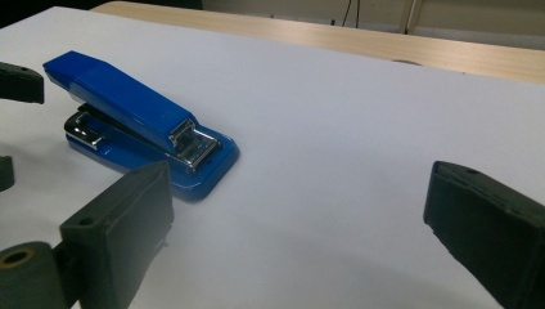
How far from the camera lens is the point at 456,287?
0.119m

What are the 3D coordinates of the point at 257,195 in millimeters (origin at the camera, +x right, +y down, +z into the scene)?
(-8, 24, 163)

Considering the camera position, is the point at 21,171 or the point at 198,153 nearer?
the point at 198,153

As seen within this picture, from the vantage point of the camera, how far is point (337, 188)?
160 millimetres

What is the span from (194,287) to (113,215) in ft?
0.275

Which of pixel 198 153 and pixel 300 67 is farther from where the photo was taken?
pixel 300 67

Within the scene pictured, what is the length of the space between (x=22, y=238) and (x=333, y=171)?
0.600ft

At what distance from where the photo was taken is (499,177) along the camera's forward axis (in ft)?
0.508

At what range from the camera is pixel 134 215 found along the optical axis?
0.223 ft

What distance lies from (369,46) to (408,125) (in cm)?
15.8

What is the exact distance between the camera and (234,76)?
0.253 m

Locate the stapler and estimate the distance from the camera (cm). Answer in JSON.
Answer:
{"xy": [129, 106], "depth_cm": 16.0}

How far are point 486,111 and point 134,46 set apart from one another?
344 mm

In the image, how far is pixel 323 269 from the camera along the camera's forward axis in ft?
0.425

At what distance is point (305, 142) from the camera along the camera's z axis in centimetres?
18.8

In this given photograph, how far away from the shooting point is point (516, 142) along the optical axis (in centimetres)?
16.9

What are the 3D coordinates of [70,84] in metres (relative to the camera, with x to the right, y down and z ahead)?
(-0.125, -0.043, 0.172)

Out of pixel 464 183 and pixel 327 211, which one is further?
pixel 327 211
